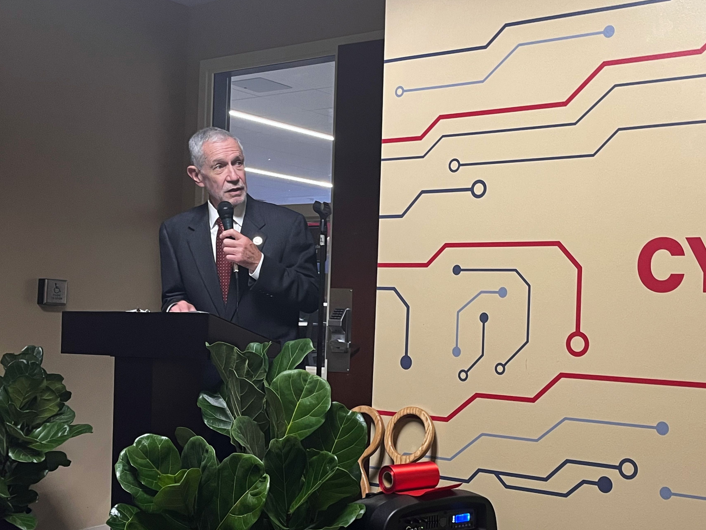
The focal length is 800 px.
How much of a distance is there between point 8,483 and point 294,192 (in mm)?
2035

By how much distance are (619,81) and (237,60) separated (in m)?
2.78

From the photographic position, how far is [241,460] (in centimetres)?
172

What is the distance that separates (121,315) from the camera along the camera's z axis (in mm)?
2156

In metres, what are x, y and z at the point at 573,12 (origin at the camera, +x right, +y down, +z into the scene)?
(0.57, -0.66, 2.08)

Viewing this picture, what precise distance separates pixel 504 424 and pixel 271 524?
2.20 ft

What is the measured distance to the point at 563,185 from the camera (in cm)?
206

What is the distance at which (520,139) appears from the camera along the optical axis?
7.00 ft

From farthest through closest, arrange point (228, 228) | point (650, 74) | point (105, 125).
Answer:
point (105, 125)
point (228, 228)
point (650, 74)

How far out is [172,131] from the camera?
4512 mm

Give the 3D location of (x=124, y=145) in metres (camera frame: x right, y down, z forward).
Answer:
(-1.22, -0.64, 4.28)

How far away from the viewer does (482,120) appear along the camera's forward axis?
2.20m

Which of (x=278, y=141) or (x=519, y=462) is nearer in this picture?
(x=519, y=462)

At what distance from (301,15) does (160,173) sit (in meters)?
1.16

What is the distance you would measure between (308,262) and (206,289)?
0.49 meters

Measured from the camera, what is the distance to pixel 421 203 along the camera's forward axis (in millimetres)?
2288

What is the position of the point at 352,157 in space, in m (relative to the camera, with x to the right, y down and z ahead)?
(0.00, -0.51, 3.81)

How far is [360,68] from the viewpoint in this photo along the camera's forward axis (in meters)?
3.78

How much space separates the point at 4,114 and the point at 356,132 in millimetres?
1650

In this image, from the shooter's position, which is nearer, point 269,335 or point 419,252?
point 419,252

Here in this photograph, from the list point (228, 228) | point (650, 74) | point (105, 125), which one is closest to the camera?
point (650, 74)

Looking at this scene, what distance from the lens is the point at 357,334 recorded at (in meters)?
3.66

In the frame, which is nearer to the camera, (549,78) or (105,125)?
(549,78)
